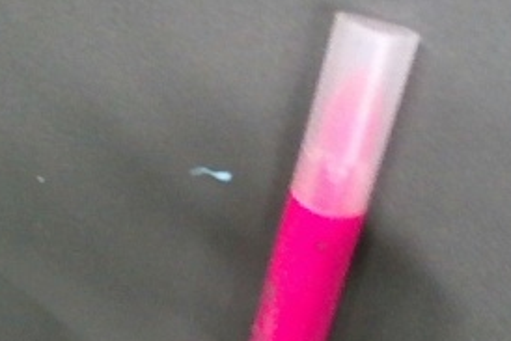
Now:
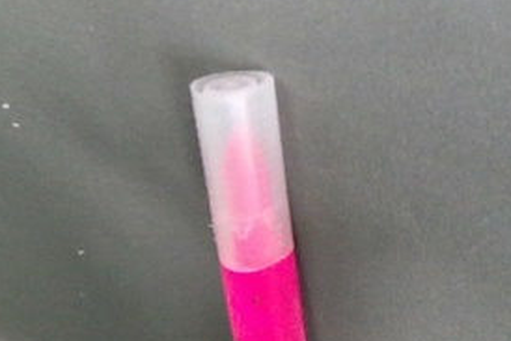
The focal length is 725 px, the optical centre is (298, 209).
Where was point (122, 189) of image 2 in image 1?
[87, 115]
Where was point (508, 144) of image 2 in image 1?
[469, 82]
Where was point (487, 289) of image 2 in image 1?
[445, 238]
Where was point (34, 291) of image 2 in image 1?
out of view
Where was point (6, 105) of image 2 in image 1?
out of view
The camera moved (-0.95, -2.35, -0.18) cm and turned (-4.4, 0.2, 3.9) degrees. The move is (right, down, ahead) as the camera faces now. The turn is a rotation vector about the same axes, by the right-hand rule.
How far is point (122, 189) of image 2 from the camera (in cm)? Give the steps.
Same point in image 1: (87, 115)
Lens distortion: small
Without the rotation = (87, 115) rotated by (4.4, -0.2, -3.9) degrees = (74, 73)
Disparity in y = 73 - 189 = -116 px
Pixels from centre = 73 - 209 = -136 px
Depth = (focal length * move down - pixels from centre * move ahead) / disparity = (725 * (-2.35) - (-136) * (-0.18)) / (-116) = (-1703.75 - 24.48) / (-116) = -1728.23 / (-116) = 14.9 cm
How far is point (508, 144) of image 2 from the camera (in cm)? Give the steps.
Same point in image 1: (469, 82)
Lens distortion: small
Without the rotation = (469, 82) rotated by (4.4, -0.2, -3.9) degrees = (458, 12)
Disparity in y = 12 - 144 = -132 px
Pixels from centre = 12 - 209 = -197 px
Depth = (focal length * move down - pixels from centre * move ahead) / disparity = (725 * (-2.35) - (-197) * (-0.18)) / (-132) = (-1703.75 - 35.46) / (-132) = -1739.21 / (-132) = 13.2 cm
